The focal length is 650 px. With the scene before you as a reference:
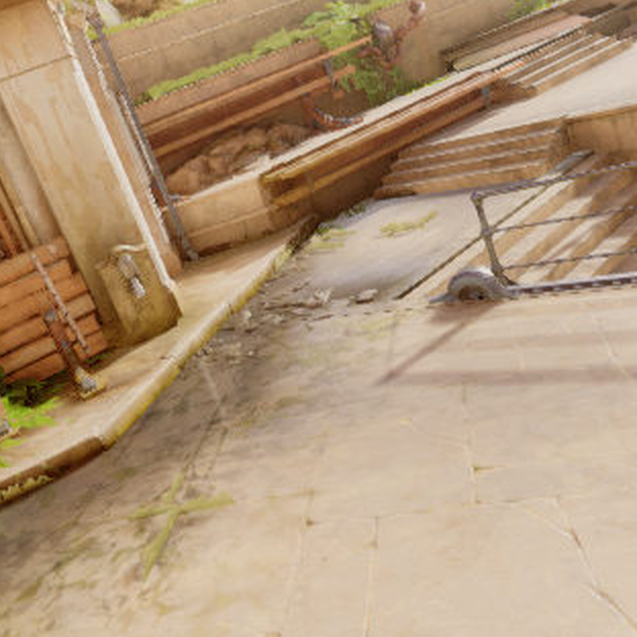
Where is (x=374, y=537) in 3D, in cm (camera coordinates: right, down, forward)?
(29, 126, 398)

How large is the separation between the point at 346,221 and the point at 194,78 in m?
4.92

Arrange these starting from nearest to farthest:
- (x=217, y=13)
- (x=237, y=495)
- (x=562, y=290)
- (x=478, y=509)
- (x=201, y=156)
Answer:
(x=478, y=509) < (x=237, y=495) < (x=562, y=290) < (x=201, y=156) < (x=217, y=13)

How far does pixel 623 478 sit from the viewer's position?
3.90 m

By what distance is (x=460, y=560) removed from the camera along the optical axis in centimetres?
366

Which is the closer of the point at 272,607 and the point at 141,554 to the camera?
the point at 272,607

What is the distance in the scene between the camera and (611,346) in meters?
5.17

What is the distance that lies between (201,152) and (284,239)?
3.77m

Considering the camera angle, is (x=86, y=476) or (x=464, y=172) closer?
(x=86, y=476)

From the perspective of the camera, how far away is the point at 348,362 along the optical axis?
623 cm

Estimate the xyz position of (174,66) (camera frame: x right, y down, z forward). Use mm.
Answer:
(-3195, -5554, 13763)

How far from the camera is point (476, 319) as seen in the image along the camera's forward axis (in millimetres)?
6241

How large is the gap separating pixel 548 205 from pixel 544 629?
681 cm

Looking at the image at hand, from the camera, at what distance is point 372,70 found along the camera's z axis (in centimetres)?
1503

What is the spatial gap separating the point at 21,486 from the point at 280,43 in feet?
38.0

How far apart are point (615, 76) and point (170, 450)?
10.4m

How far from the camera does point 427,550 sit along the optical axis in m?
3.78

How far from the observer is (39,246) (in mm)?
7653

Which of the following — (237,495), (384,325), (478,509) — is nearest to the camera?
(478,509)

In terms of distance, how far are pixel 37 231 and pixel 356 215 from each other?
18.8ft

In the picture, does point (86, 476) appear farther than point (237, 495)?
Yes

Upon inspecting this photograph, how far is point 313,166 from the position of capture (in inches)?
420

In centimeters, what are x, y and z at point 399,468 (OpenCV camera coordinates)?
(48, 98, 453)
